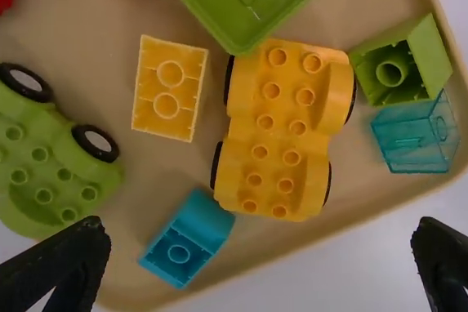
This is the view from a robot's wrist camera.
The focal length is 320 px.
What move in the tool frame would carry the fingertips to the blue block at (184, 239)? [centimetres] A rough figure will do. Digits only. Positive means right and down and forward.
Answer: (-4, +7, +7)
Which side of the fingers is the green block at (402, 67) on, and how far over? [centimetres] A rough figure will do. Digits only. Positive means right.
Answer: +7
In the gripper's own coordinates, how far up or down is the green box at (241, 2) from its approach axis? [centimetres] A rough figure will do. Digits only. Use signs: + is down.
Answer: -6
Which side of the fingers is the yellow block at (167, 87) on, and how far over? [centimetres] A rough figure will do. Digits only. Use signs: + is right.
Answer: -5
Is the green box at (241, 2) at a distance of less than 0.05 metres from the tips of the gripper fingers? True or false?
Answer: false
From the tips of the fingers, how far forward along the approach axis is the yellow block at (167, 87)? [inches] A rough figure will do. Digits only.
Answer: 3
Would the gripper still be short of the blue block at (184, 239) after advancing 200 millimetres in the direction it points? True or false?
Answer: false
